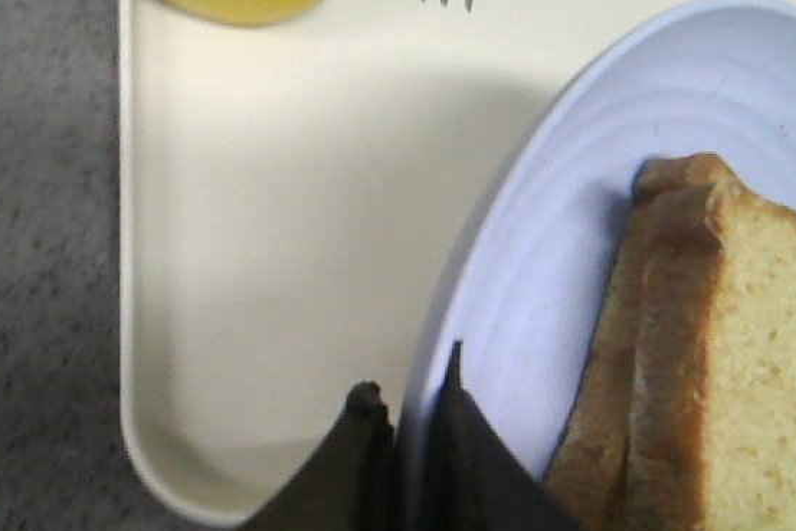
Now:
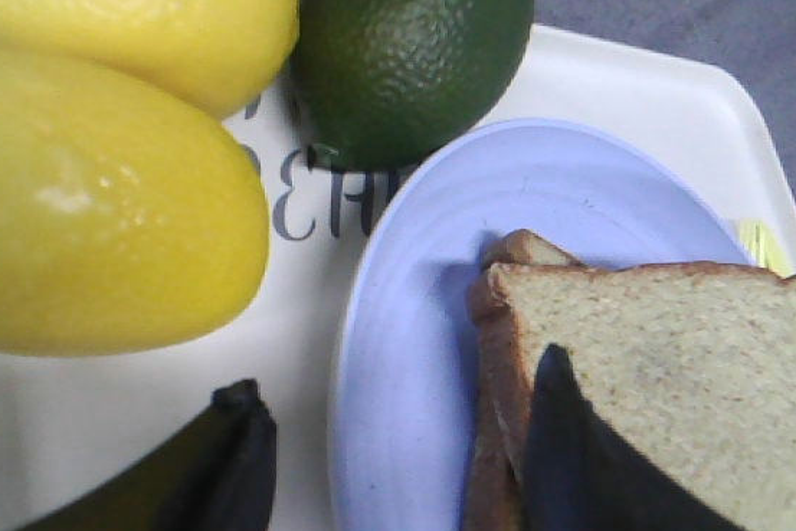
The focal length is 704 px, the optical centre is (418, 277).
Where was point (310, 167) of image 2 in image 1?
out of view
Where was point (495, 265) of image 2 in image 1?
moved
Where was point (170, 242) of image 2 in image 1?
out of view
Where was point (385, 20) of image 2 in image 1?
out of view
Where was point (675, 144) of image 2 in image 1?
hidden
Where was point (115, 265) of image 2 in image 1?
out of view
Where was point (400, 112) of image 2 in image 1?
out of view
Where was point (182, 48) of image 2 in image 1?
out of view
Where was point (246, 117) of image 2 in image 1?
out of view
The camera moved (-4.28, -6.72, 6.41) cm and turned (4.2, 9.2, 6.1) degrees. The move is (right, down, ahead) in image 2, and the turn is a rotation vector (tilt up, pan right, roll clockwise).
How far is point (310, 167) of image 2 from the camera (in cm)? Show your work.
Same point in image 1: out of view, so can't triangulate
Depth: about 22.2 cm
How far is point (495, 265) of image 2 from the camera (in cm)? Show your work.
Same point in image 1: it moved, so can't triangulate
Depth: about 20.2 cm
